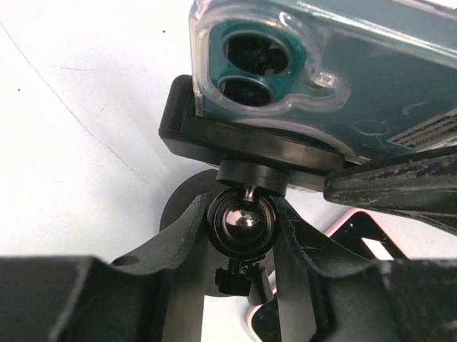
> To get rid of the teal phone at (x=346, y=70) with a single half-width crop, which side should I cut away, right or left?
right
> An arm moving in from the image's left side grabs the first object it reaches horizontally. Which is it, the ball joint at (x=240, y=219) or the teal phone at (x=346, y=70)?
the ball joint
